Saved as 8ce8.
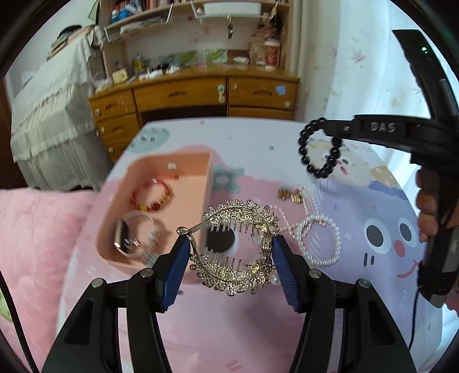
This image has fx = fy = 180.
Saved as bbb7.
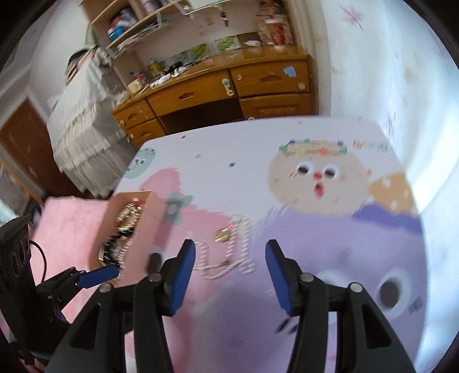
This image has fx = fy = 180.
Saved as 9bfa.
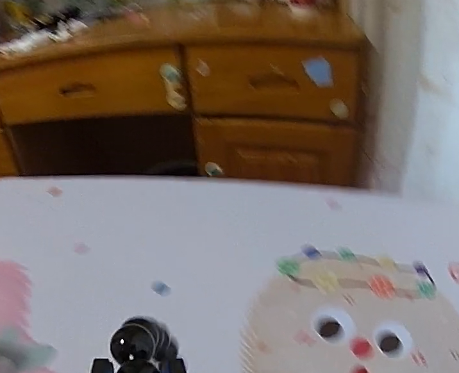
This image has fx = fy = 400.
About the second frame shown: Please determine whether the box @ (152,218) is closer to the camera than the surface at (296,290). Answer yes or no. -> No
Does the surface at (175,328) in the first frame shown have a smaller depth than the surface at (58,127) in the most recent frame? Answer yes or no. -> Yes
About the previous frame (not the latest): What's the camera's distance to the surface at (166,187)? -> 34.2 cm
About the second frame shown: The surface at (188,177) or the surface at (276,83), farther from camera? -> The surface at (276,83)
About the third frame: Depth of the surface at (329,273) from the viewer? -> 29.2 cm
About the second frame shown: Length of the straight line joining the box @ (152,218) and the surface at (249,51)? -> 94.2 cm
